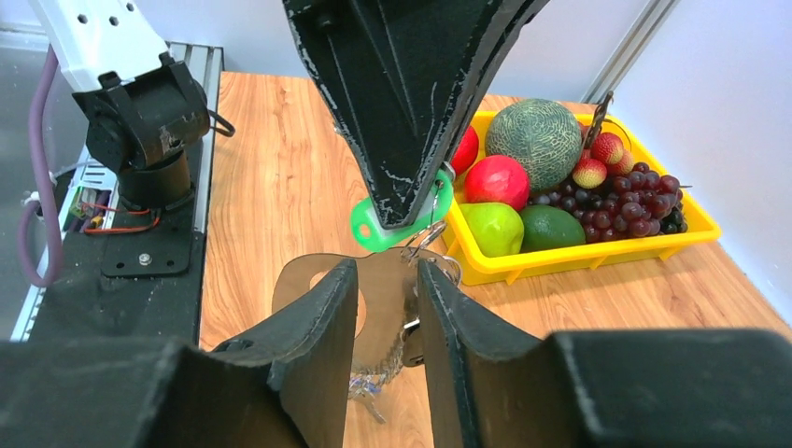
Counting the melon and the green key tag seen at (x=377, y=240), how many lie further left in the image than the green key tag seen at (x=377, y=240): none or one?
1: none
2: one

1

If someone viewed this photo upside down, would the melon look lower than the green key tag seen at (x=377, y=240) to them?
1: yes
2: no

1

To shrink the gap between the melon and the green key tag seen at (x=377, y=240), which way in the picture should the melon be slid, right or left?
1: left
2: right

1

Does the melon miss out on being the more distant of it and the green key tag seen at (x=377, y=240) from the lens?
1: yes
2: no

2

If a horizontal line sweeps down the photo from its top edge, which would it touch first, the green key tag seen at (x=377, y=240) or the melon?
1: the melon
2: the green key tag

1

